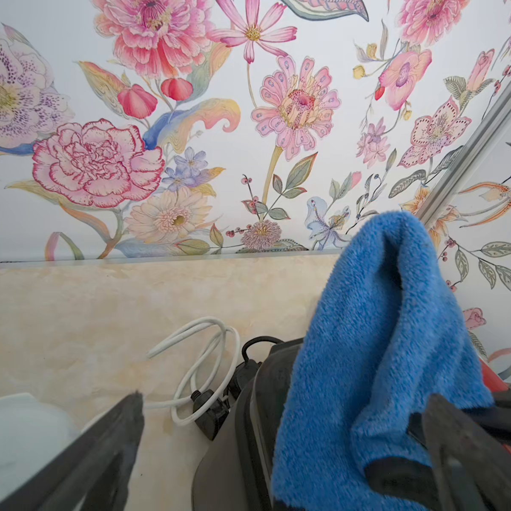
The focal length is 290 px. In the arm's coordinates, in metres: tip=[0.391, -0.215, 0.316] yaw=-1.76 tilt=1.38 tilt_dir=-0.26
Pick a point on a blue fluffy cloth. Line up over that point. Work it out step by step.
Blue fluffy cloth: at (386, 350)
Spot straight below the gripper: below the image
Error right in the image ≈ 0.050 m
Error up in the image ≈ 0.033 m
Image right, in the arm's axes = (cos(yaw), sin(yaw)) = (cos(-1.76), sin(-1.76)) = (-0.188, -0.982)
Image up, in the arm's axes = (-sin(yaw), cos(yaw)) = (0.982, -0.188)
Move = error right · image right + error up · image up = 0.050 · (-0.188, -0.982) + 0.033 · (0.982, -0.188) = (0.023, -0.055) m
Target = tip + move = (0.391, -0.215) + (0.023, -0.055) = (0.414, -0.270) m
Distance to move = √(0.023² + (-0.055)²) = 0.060 m
Already lined up (within 0.02 m)? 0.060 ≥ 0.02, so no
